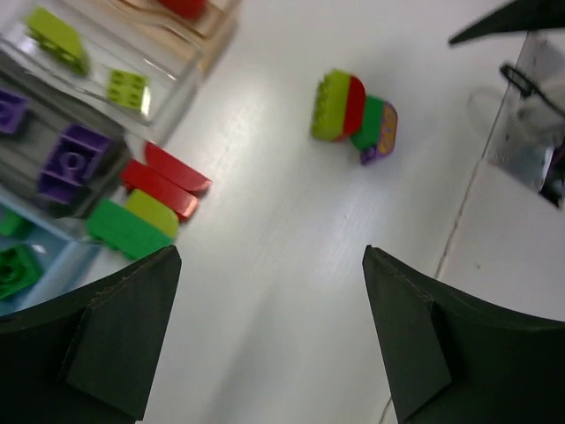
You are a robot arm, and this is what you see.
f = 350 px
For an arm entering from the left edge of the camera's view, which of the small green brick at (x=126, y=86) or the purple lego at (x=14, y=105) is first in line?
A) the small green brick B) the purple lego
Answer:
B) the purple lego
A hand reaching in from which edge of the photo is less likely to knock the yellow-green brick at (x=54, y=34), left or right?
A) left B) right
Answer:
B) right
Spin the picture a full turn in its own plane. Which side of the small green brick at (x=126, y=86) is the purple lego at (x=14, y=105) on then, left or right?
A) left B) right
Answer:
A) left
